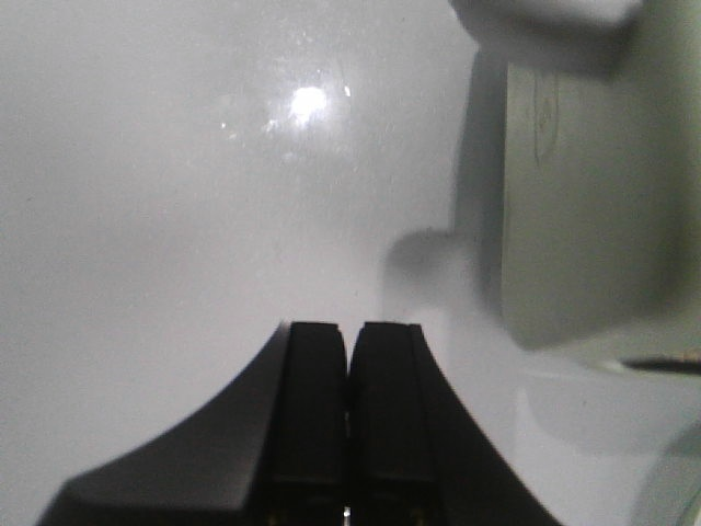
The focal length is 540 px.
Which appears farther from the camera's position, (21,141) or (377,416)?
(21,141)

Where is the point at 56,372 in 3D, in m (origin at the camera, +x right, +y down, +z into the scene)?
(-0.165, 0.075, 0.304)

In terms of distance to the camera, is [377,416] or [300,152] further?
[300,152]

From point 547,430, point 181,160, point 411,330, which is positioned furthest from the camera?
point 181,160

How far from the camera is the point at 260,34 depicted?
362 millimetres

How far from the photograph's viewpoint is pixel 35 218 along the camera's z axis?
0.320m

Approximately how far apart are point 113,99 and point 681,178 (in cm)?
31.7

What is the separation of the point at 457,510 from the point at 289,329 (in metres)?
0.056

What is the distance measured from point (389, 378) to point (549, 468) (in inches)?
10.17

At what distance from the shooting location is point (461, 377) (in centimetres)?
31.5

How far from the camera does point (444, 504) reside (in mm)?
66

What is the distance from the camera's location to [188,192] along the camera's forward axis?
1.086 feet

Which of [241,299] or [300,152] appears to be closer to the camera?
[241,299]

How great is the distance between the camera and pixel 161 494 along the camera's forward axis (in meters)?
0.062

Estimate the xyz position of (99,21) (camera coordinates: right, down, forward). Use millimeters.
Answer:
(-166, -143, 356)

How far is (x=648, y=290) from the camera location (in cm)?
16.3

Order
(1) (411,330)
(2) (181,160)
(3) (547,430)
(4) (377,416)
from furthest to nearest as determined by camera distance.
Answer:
(2) (181,160) > (3) (547,430) > (1) (411,330) > (4) (377,416)

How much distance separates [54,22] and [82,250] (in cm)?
15.6

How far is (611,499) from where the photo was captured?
0.994 ft

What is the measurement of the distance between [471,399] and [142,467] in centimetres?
27.1

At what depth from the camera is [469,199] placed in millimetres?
343

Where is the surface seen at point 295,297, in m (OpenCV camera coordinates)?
(-0.034, 0.035, 0.321)
